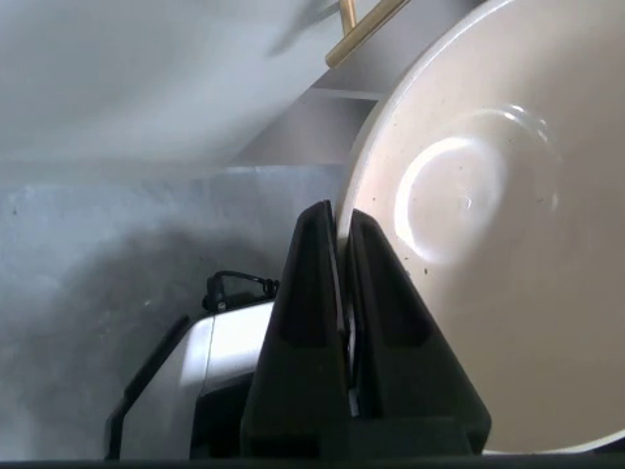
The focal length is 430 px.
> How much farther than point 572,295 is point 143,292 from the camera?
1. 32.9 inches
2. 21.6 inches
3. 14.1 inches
2
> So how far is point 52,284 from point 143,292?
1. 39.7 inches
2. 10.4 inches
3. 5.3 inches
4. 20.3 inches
3
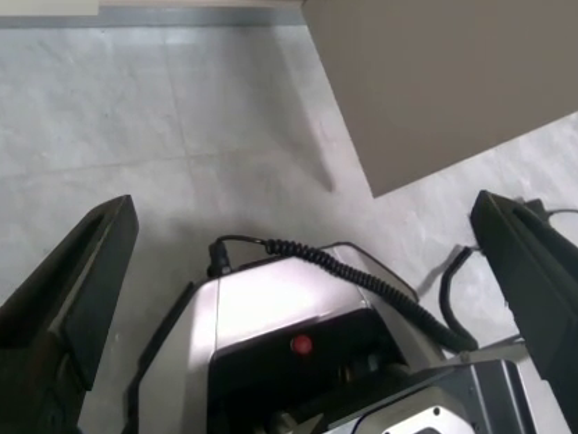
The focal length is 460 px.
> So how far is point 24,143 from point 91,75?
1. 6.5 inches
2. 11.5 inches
1
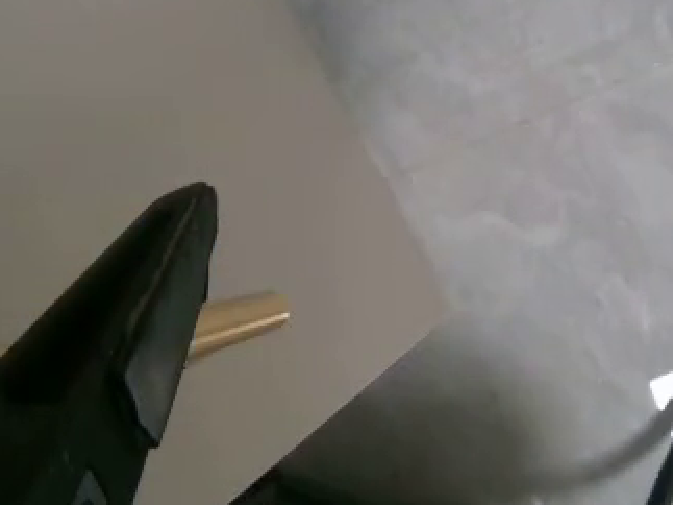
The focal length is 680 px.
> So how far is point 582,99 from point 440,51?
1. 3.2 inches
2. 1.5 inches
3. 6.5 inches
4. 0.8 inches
3
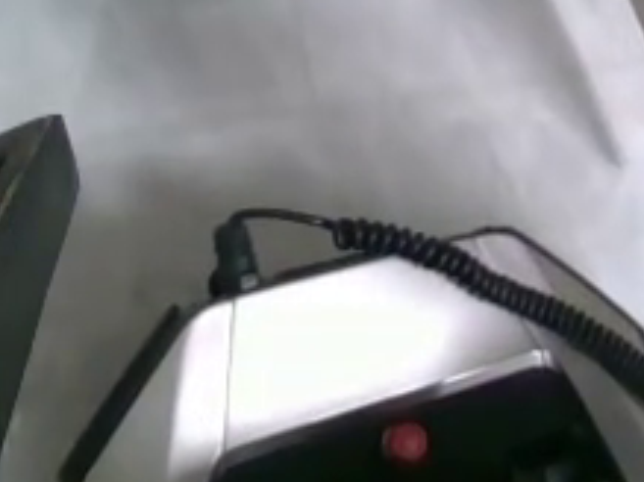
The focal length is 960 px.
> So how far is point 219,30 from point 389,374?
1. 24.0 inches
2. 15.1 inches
2
